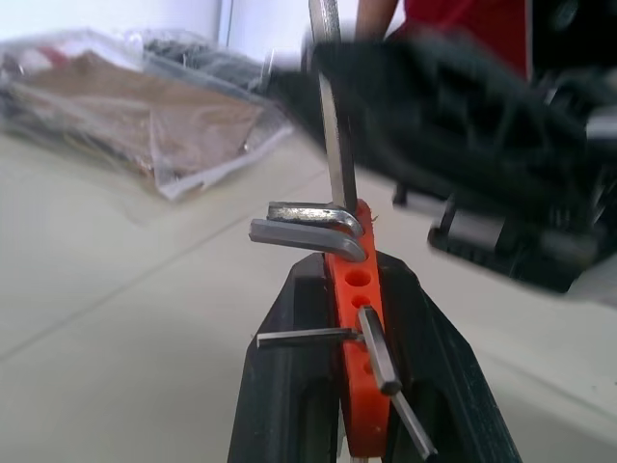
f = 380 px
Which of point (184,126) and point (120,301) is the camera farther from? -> Point (184,126).
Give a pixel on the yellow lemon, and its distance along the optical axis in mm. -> Yellow lemon not found.
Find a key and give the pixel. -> (333,116)
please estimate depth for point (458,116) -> 70 millimeters.
